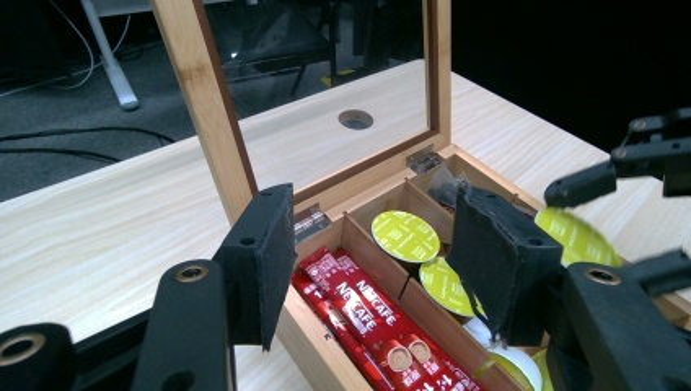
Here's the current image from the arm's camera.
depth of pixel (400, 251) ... 25.1 centimetres
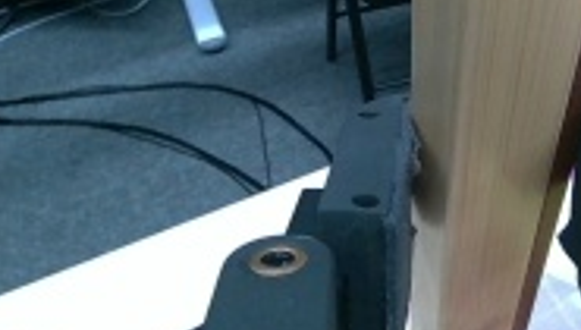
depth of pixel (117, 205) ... 140.3 centimetres
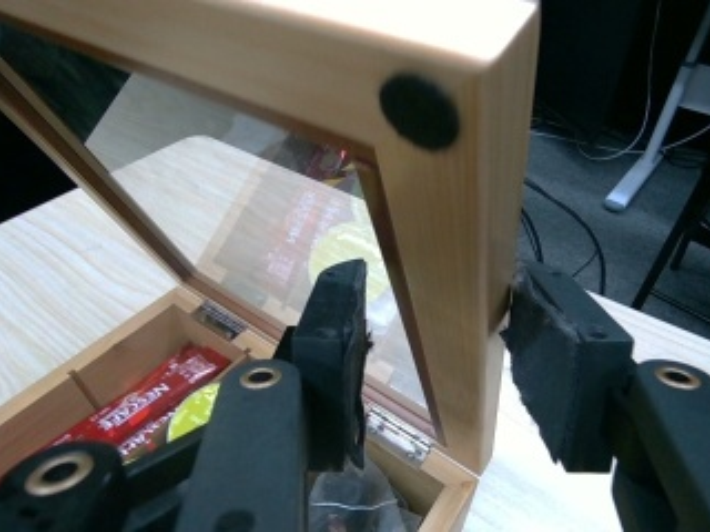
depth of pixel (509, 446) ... 32.0 centimetres
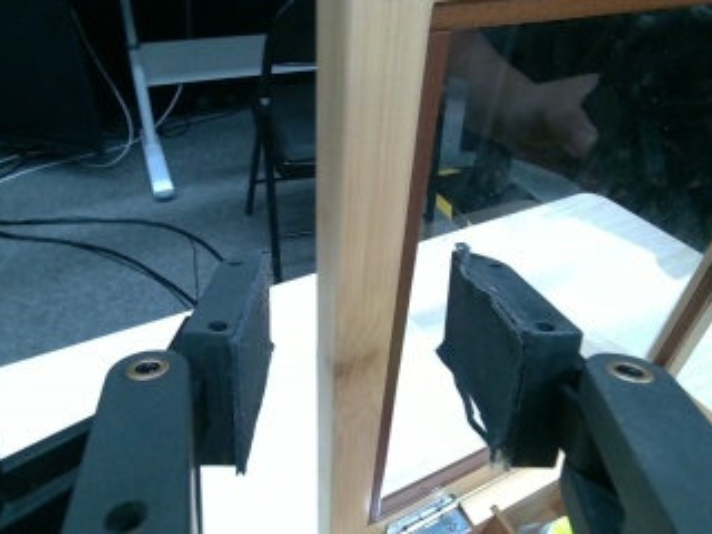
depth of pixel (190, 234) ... 148.6 centimetres
